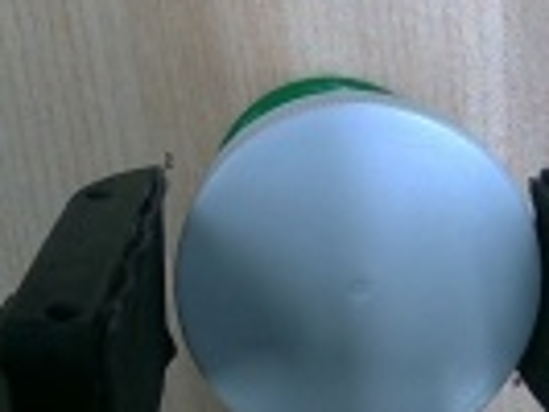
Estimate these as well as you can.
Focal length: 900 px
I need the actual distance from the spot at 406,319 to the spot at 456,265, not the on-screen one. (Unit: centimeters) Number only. 0.7
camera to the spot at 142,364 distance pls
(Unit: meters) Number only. 0.086
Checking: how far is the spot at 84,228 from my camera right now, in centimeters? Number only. 9.0
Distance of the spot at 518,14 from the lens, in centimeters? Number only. 14.5
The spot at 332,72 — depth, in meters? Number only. 0.147
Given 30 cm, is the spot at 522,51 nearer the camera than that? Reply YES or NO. YES
